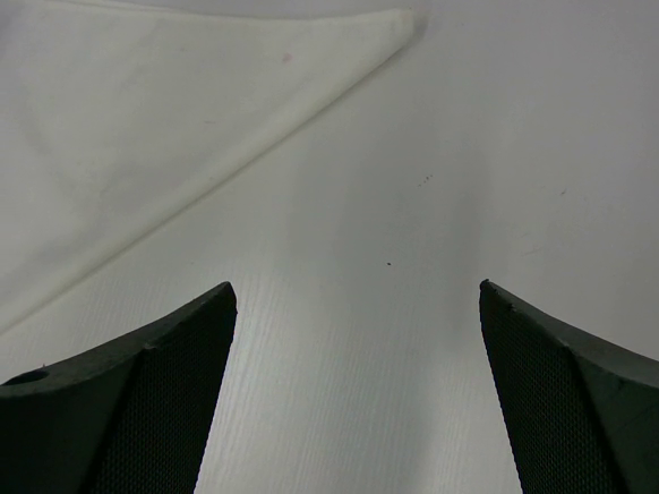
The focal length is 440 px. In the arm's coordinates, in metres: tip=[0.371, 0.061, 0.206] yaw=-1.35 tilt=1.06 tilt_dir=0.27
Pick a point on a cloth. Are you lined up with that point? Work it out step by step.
Cloth: at (134, 108)
Going straight down, the gripper lands at: (380, 300)
Error right in the picture ≈ -0.215 m
Error up in the picture ≈ 0.168 m
Picture right, in the arm's axes = (cos(yaw), sin(yaw)) = (cos(-1.35), sin(-1.35)) = (0.219, -0.976)
Picture up, in the arm's axes = (-sin(yaw), cos(yaw)) = (0.976, 0.219)
Move = error right * picture right + error up * picture up = -0.215 * (0.219, -0.976) + 0.168 * (0.976, 0.219) = (0.117, 0.247) m
Target = tip + move = (0.371, 0.061) + (0.117, 0.247) = (0.488, 0.308) m
Distance to move = sqrt(0.117^2 + 0.247^2) = 0.273 m
Lined up (within 0.02 m)? 0.273 >= 0.02, so no
